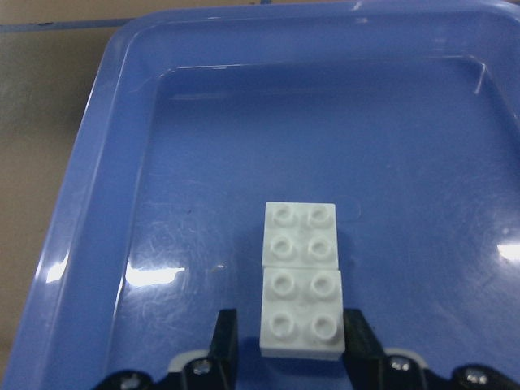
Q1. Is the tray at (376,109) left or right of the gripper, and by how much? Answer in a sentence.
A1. To be in line with the tray, the fingertips should slide 58 millimeters right.

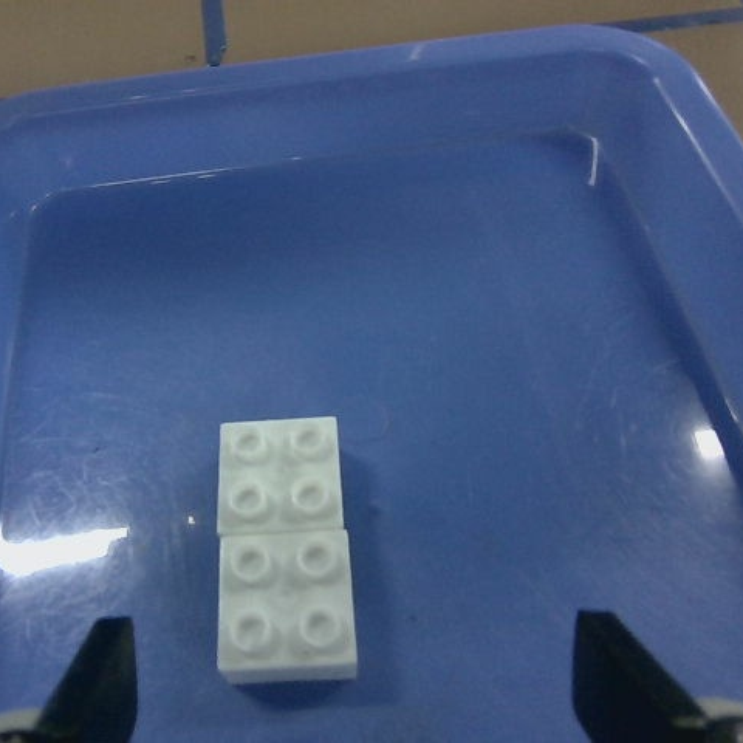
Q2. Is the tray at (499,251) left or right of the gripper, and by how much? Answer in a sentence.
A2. To be in line with the tray, the fingertips should slide 57 millimeters right.

